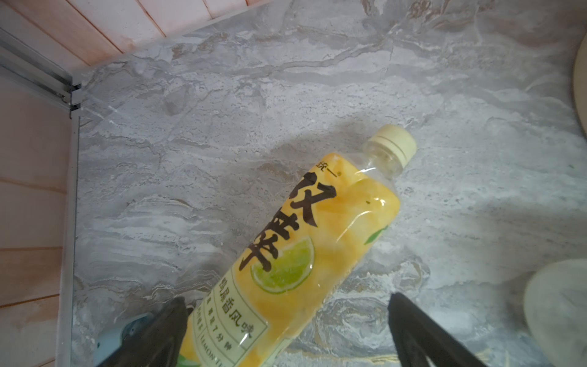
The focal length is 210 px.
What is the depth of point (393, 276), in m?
0.162
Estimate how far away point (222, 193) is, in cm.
20.0
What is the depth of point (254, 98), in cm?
21.5
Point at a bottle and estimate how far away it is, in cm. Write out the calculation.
Pixel: (337, 212)
Endpoints: (265, 227), (337, 285)
Size in the image = sqrt((337 - 265)^2 + (285 - 227)^2) = 92 px
Physical size ≈ 5.6 cm
Depth = focal length * physical size / size in the image = 210 * 5.6 / 92 = 12.8 cm
